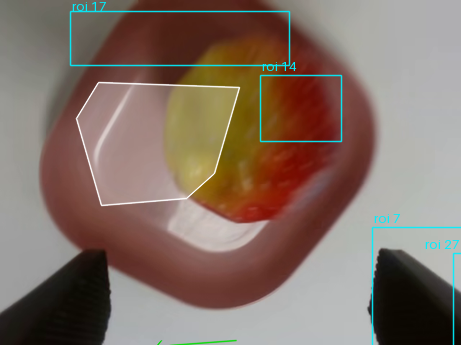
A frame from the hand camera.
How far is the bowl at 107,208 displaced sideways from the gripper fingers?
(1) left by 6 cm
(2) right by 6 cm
1
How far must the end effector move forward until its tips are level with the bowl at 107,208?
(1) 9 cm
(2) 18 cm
1
